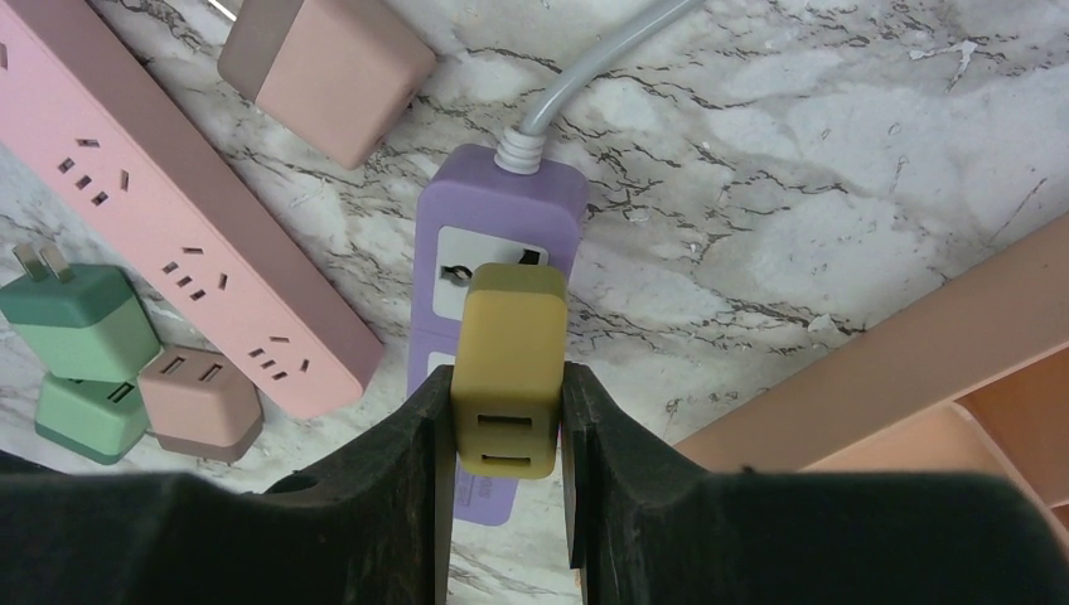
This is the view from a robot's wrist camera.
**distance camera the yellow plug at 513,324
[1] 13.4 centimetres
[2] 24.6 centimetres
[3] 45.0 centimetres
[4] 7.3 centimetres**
1

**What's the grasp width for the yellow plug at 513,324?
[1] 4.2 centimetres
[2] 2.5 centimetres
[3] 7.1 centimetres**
2

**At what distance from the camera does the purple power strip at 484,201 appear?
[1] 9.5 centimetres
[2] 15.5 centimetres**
2

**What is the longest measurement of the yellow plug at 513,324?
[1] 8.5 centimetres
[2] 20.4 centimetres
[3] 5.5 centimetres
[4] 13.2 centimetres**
3

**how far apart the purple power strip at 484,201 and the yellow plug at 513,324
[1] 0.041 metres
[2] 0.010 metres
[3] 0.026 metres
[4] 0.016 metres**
1

